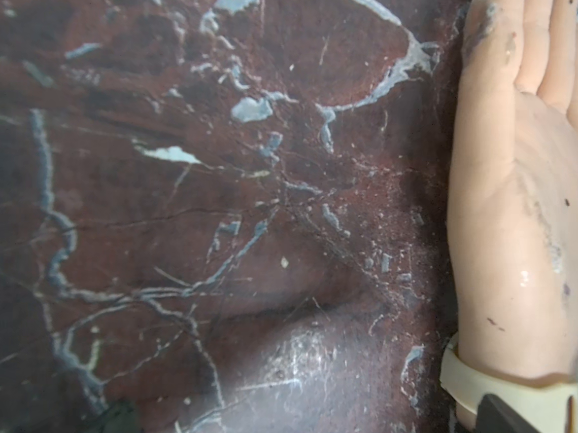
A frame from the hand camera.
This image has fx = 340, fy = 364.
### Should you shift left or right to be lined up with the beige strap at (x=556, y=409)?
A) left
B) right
B)

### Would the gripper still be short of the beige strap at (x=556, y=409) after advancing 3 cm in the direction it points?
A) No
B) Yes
A)

